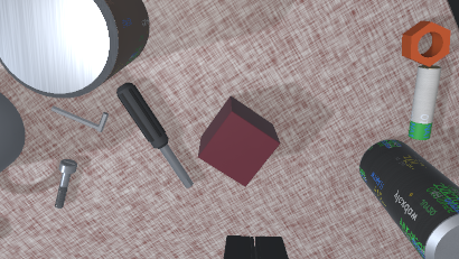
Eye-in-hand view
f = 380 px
Determine whether the bolt is positioned to the right of the gripper in the frame. True or false?
False

From the wrist camera view, how far is the can at x=433, y=211 from the fingertips?
16.0cm

At what distance from the camera does the battery appear?
32.8cm

Please tell me if, in the camera image, the end effector must shift up or down to be aimed at the can at x=66, y=29.
Up

Along the viewing direction, how far away is the can at x=66, y=29?
21.3cm

sideways and vertical correction to aim the gripper at the nut at x=436, y=47?
16.4cm right, 5.7cm up

